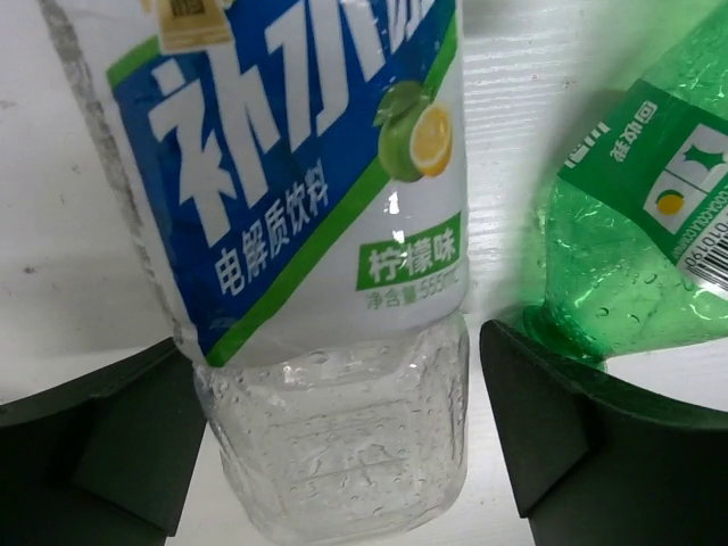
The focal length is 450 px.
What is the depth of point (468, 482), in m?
0.198
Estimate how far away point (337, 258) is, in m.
0.072
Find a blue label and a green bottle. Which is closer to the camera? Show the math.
Blue label: pixel (241, 182), depth ~ 6.3 cm
Green bottle: pixel (638, 213), depth ~ 10.8 cm
Comparison: 6.3 < 10.8
Closer to the camera: blue label
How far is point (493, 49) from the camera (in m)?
0.117
